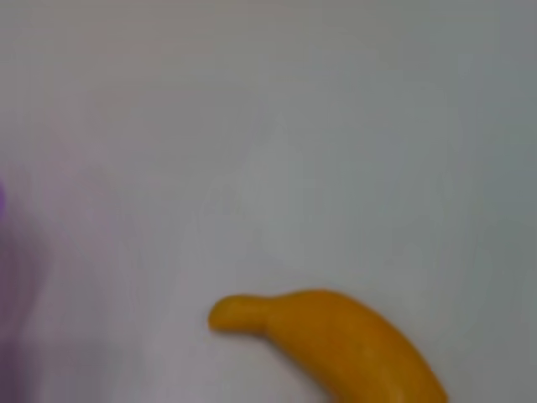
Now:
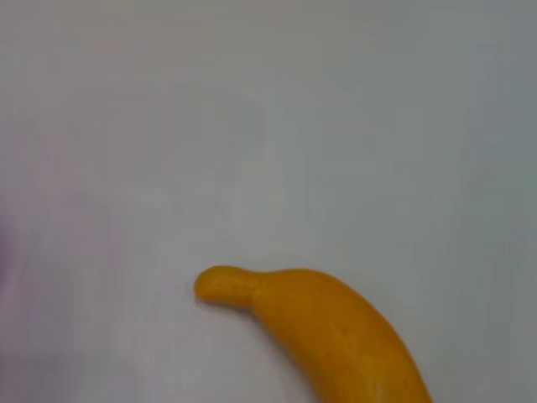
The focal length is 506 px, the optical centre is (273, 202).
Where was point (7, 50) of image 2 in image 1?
[37, 67]
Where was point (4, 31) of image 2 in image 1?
[33, 48]
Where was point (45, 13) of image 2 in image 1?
[71, 28]
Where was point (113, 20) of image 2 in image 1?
[136, 34]
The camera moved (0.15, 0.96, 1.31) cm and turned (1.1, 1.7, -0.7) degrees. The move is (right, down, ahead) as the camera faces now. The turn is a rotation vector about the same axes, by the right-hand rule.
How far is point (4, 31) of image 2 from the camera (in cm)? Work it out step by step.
Match in image 1: (33, 48)
Lens distortion: small
Corrected for the turn = (33, 48) rotated by (-1.1, -1.7, 0.7) degrees = (18, 53)
Disparity in y = 53 − 31 = 22 px
Pixels from centre = 53 − 202 = -149 px
Depth = (focal length × move down − pixels from centre × move ahead) / disparity = (506 × 0.96 − (-149) × 1.31) / 22 = (485.76 − (-195.19)) / 22 = 680.95 / 22 = 31.0 cm
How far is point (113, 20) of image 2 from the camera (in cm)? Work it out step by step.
Match in image 1: (136, 34)
Lens distortion: small
Corrected for the turn = (136, 34) rotated by (-1.1, -1.7, 0.7) degrees = (123, 42)
Disparity in y = 42 − 20 = 22 px
Pixels from centre = 42 − 202 = -160 px
Depth = (focal length × move down − pixels from centre × move ahead) / disparity = (506 × 0.96 − (-160) × 1.31) / 22 = (485.76 − (-209.6)) / 22 = 695.36 / 22 = 31.6 cm
